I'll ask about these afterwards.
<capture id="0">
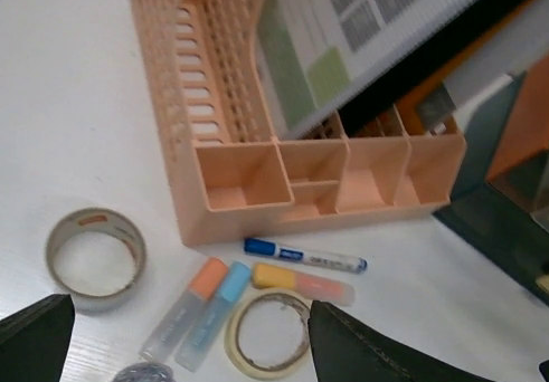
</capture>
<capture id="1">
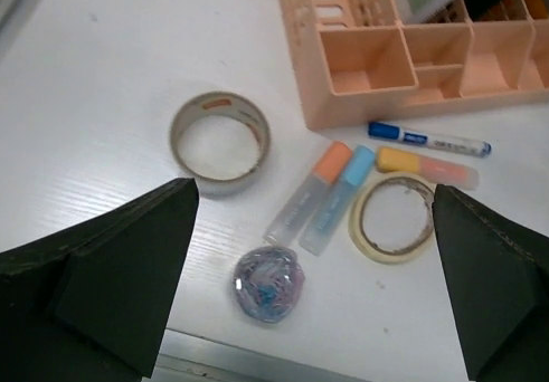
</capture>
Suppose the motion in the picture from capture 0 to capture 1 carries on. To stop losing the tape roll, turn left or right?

Right.

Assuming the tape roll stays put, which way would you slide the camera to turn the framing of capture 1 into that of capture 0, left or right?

Right.

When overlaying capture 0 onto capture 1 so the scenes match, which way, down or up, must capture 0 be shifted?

Up.

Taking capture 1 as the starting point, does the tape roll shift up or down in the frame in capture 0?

Down.

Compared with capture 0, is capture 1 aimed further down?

Yes.

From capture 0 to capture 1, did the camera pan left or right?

Left.

